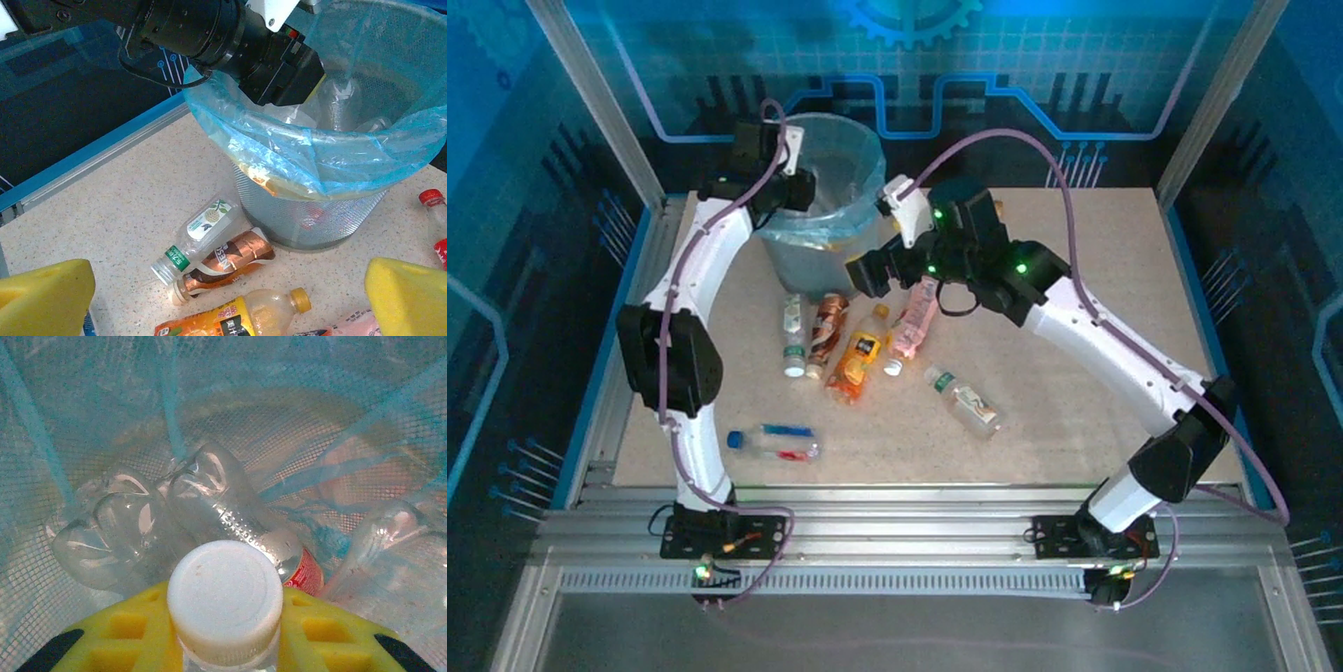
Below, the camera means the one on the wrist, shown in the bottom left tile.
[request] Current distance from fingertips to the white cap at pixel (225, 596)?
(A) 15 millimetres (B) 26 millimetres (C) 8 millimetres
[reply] (B)
